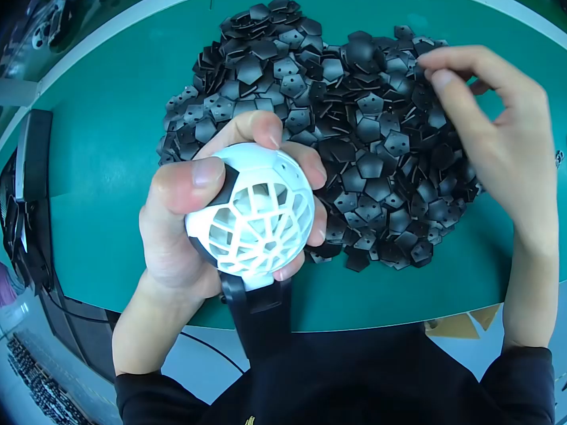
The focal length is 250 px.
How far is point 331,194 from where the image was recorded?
0.549ft

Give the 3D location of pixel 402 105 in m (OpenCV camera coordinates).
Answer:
(0.085, -0.082, 0.155)

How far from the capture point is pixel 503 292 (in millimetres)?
170

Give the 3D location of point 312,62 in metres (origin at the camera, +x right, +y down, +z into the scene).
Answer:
(0.017, -0.112, 0.157)

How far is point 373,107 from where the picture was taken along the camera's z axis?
157 millimetres

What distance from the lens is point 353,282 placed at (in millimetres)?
197

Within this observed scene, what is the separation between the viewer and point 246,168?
0.307ft

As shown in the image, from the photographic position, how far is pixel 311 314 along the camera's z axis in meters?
0.208

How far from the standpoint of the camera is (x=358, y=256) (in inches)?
7.51

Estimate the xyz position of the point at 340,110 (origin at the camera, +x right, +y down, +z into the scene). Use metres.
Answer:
(0.038, -0.072, 0.158)

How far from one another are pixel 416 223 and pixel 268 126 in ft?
0.439

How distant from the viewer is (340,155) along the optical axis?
0.544 feet

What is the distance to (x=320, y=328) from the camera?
209mm
